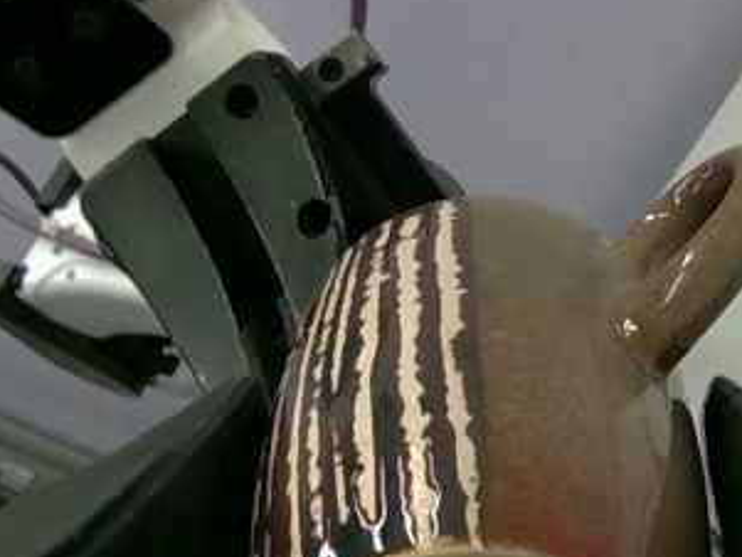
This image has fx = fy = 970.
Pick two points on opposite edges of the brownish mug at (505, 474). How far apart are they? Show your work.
Physical size ≈ 5.1 cm
Edge pixels: (274, 432), (706, 511)
Size in pixels = √((706 − 274)² + (511 − 432)²) = 439 px
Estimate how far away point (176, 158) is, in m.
0.218
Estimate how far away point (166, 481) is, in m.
0.093
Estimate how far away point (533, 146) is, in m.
0.879
